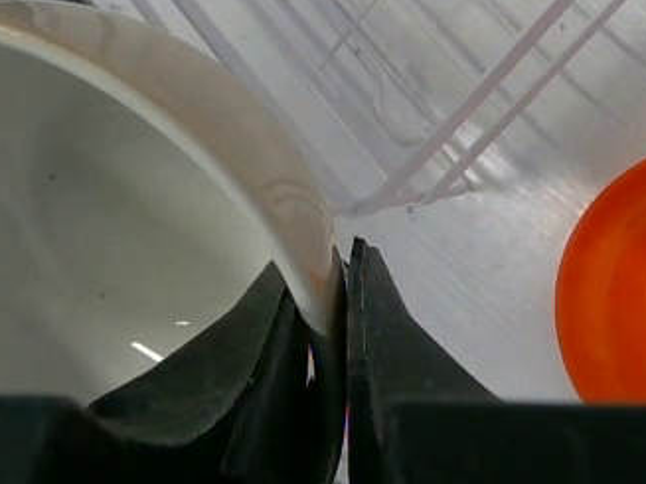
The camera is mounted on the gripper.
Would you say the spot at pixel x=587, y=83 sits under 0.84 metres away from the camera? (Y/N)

Y.

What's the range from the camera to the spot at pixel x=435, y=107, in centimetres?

The camera is 38.7 centimetres from the spot at pixel x=435, y=107.

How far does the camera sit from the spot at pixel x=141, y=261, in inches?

Somewhere near 7.1 inches.

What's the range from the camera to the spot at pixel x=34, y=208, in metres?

That's 0.174 metres.

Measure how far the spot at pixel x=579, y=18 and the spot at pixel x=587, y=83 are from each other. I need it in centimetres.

Close to 3.0 centimetres.

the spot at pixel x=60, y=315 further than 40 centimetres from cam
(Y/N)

N.

